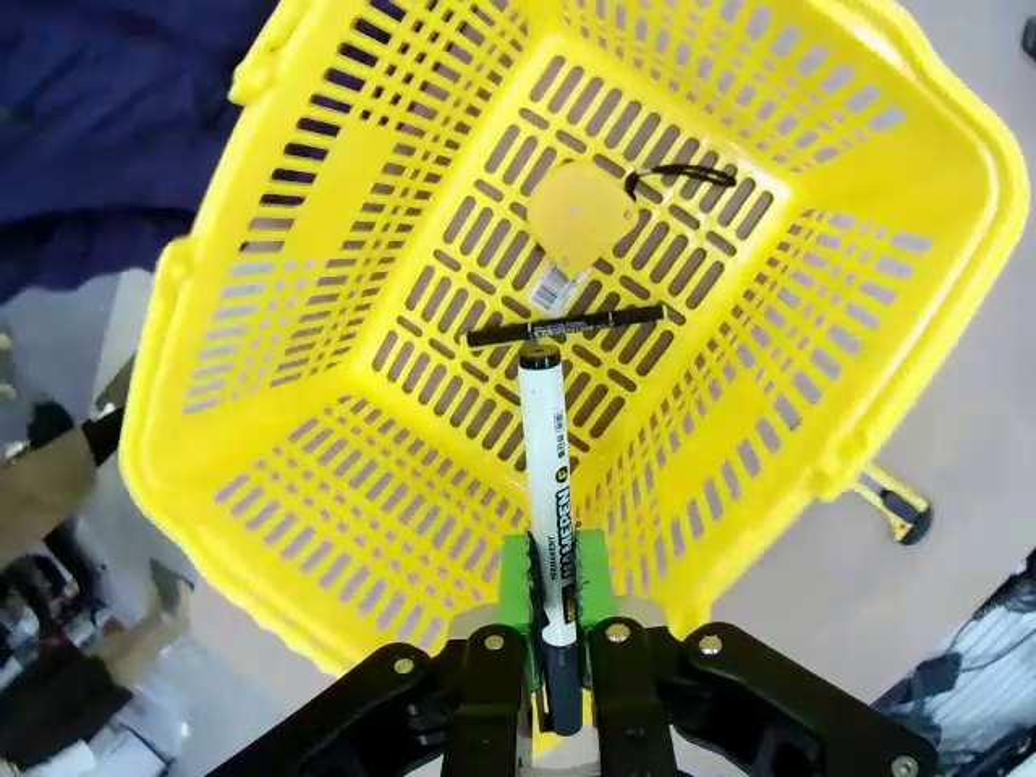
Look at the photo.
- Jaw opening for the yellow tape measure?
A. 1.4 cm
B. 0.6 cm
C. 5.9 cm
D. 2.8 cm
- C.
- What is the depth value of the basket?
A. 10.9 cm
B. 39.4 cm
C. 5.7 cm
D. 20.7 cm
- D.
